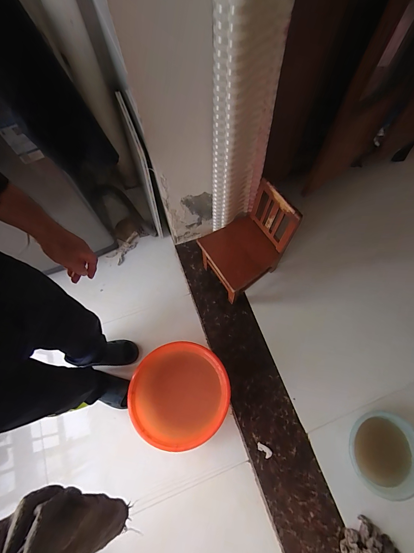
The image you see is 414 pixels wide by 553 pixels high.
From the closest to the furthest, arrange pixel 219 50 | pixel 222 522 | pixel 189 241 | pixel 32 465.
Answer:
pixel 219 50
pixel 222 522
pixel 189 241
pixel 32 465

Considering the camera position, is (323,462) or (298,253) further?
(298,253)

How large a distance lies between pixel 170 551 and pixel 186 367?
0.735 m

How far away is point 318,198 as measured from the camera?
1.573 meters

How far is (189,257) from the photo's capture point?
1.467m

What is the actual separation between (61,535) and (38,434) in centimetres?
181.1

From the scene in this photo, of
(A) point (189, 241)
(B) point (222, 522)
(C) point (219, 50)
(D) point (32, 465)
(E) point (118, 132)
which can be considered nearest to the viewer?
(C) point (219, 50)

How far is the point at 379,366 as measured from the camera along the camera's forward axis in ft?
3.948

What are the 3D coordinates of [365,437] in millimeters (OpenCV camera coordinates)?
(679, 687, 1074)

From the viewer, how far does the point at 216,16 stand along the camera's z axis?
611mm

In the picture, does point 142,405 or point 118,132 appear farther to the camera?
point 118,132

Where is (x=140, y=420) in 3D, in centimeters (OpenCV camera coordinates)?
(-26.0, 57.5, 108.4)

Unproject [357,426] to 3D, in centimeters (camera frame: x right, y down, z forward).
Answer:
(65.6, 65.3, 109.6)

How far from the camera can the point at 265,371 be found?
1.238 meters

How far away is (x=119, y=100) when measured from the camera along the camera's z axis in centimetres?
115.6

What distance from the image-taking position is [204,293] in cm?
140.0

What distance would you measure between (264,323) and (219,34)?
1105 millimetres

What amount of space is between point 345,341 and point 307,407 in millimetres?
396

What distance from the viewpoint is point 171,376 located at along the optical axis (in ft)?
3.790

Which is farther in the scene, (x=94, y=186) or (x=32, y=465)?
(x=32, y=465)

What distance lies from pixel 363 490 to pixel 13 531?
1182 millimetres

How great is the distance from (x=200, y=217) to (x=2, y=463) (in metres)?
1.739

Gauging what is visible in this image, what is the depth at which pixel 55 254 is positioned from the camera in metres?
0.538
